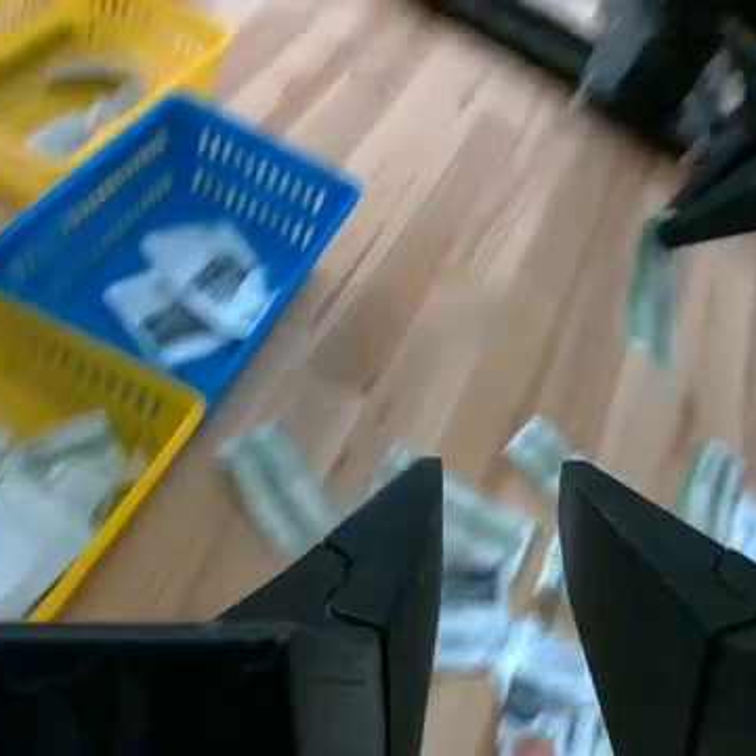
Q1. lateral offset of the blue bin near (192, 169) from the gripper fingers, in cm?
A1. left 15.3

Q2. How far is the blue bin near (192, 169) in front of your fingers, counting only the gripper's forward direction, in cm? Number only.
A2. 30.1

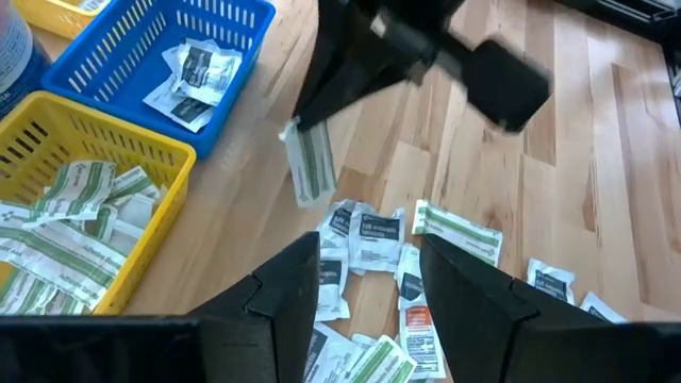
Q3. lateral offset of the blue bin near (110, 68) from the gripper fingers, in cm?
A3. left 19.5

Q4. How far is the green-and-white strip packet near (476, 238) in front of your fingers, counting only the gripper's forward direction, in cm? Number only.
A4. 18.3

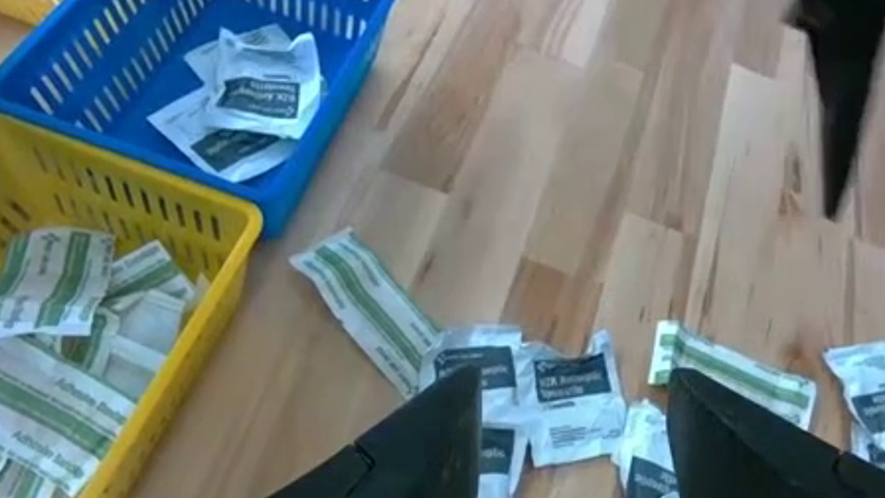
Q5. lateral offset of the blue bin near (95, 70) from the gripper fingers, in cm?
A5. left 19.5

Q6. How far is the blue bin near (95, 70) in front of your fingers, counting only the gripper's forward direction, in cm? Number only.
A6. 19.1

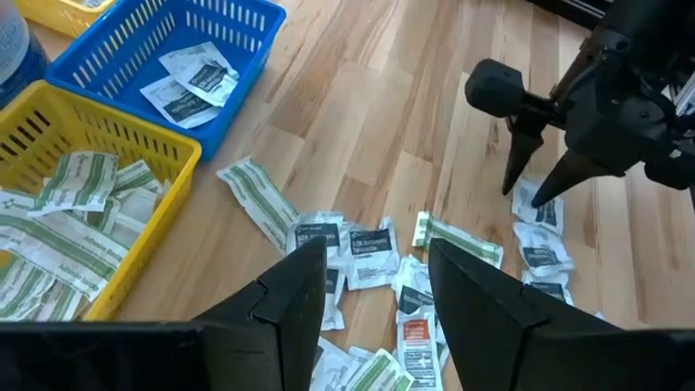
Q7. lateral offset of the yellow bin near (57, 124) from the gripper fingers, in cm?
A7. left 21.4

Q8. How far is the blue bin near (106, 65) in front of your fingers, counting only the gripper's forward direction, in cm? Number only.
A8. 18.7

